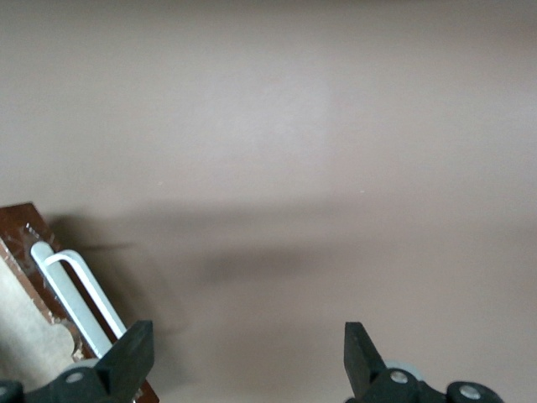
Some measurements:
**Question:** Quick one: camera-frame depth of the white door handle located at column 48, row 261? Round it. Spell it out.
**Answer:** Thirty-eight centimetres

